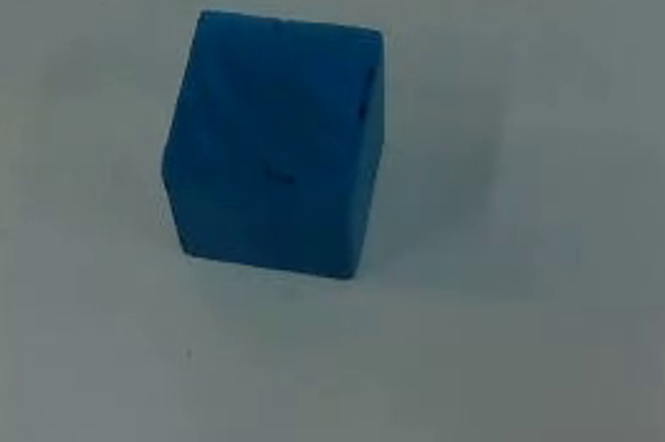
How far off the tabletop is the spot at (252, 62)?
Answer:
5.5 cm
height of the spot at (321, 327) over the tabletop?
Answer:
0.0 cm
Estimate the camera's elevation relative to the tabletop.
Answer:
38.6 cm
